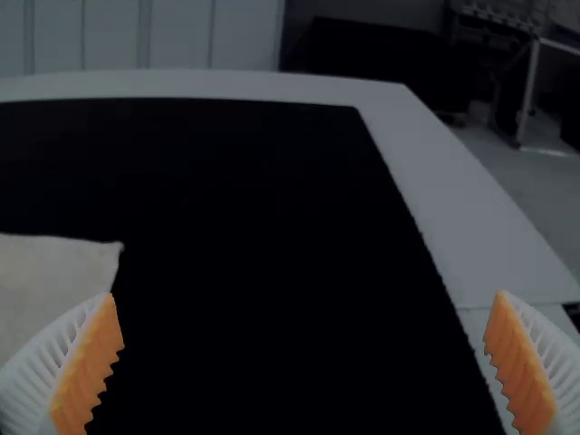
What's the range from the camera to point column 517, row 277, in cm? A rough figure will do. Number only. 48
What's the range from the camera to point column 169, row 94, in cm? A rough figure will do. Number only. 89
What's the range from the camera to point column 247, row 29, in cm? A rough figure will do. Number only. 335
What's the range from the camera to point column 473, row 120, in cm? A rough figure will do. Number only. 347
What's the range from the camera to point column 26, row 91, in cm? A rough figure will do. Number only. 90
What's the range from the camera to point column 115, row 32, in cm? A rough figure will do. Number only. 326
